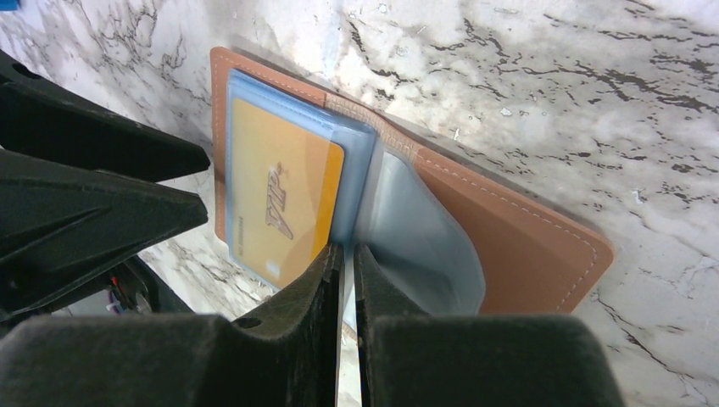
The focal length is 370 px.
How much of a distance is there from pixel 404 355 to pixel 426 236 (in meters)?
0.095

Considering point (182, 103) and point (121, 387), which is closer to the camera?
point (121, 387)

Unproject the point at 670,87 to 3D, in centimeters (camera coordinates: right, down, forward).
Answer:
(6.6, -2.5, 7.8)

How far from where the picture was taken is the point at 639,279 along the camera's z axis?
94 mm

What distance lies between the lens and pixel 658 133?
0.269 feet

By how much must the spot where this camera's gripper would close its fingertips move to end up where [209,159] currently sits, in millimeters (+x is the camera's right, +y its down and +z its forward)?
(-75, -43, 44)

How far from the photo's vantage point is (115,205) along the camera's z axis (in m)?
0.138

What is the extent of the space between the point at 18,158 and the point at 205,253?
137 mm

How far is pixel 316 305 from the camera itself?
0.085 m

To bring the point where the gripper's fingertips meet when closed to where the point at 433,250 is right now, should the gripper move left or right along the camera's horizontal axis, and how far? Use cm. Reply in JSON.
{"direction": "right", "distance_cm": 3.0}

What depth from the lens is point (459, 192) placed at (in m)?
0.115

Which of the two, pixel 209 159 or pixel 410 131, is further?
pixel 209 159

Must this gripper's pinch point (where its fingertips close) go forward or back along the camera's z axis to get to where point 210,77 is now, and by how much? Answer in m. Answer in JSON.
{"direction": "forward", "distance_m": 0.029}

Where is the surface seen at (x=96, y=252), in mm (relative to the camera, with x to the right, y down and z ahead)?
(-107, 19, 147)

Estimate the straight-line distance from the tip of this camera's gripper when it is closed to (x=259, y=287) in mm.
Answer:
94

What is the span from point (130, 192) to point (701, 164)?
17.2cm

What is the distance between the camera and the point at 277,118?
13.9 cm

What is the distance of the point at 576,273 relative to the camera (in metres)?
0.101

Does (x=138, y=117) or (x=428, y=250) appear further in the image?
(x=138, y=117)

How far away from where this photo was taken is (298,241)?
157mm

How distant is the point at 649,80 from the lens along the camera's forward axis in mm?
80

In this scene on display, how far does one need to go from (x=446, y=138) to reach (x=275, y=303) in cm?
7.0

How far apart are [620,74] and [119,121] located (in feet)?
0.627

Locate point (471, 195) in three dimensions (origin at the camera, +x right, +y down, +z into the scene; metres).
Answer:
(0.034, -0.003, 0.112)

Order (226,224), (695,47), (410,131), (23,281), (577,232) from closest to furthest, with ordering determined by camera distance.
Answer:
(695,47)
(577,232)
(410,131)
(23,281)
(226,224)

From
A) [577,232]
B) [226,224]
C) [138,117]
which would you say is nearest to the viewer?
[577,232]

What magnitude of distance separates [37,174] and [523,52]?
155 millimetres
